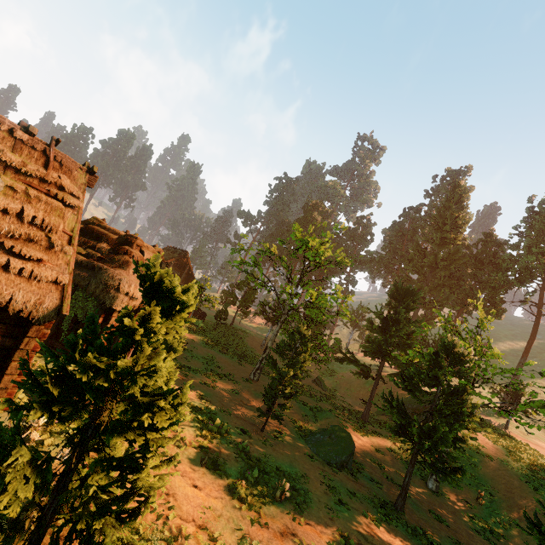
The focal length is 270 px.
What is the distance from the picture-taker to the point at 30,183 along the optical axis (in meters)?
8.73

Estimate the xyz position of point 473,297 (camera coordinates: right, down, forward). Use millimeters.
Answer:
(28731, 3584, 38875)

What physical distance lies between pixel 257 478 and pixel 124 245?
12.8 m

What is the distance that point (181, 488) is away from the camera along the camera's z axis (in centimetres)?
865

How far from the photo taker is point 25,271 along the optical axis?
744 cm

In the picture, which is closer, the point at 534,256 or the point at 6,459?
the point at 6,459

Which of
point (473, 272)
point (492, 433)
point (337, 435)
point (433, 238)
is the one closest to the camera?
point (337, 435)

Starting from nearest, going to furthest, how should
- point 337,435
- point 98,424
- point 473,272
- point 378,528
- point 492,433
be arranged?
point 98,424
point 378,528
point 337,435
point 492,433
point 473,272

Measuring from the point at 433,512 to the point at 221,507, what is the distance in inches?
495

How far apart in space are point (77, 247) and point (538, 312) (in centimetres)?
4702

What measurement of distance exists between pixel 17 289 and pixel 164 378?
514 centimetres

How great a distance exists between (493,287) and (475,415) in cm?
3111

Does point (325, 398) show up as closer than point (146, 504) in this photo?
No

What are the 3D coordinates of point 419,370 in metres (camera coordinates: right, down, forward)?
(7.66, 5.09, 14.22)

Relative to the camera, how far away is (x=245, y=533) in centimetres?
807

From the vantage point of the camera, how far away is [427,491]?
54.3 feet

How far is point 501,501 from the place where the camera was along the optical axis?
1711 cm

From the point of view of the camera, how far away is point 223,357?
24.7 meters

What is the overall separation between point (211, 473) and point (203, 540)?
2642mm

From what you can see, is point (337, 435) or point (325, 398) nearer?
point (337, 435)

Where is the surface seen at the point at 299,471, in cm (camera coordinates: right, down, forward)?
(124, 922, 1264)

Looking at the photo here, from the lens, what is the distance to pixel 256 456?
1217 centimetres

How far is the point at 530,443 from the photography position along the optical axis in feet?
87.4
